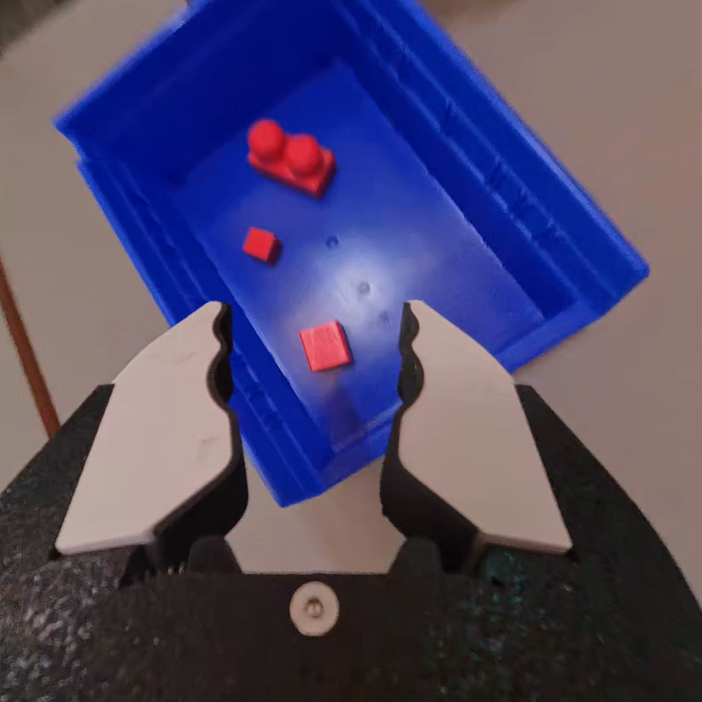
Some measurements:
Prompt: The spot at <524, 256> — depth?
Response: 0.269 m

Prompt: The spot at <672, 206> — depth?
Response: 0.290 m

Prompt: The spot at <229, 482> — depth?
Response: 0.069 m

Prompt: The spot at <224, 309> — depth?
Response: 0.115 m

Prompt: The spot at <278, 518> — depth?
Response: 0.311 m

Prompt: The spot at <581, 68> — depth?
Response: 0.300 m

